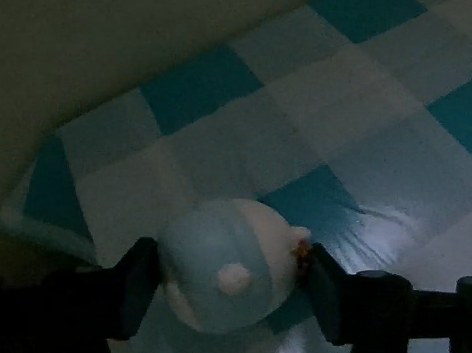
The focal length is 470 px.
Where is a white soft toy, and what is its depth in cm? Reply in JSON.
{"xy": [228, 257], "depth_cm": 13.0}
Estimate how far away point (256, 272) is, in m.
0.13
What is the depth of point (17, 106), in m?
0.23
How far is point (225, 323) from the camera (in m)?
0.13
